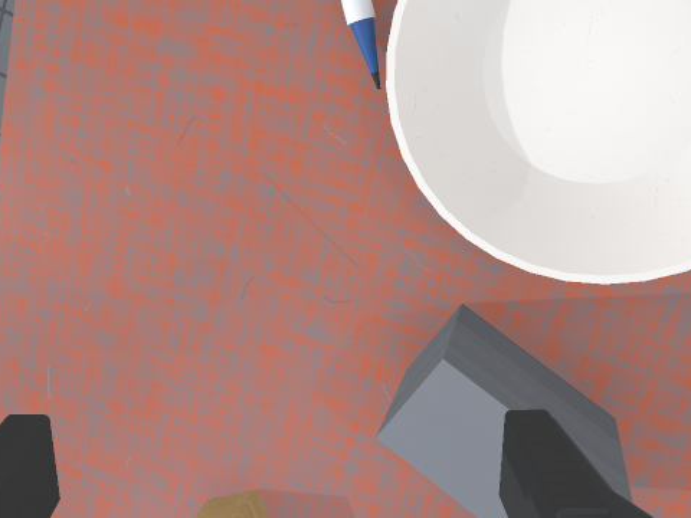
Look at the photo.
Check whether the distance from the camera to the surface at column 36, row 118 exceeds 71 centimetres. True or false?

false

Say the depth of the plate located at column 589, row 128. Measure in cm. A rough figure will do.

around 26 centimetres

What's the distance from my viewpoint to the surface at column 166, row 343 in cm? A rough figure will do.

around 34 centimetres

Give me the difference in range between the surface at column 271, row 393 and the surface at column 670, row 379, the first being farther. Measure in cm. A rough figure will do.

around 5 centimetres

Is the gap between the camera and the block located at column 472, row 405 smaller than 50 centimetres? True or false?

true

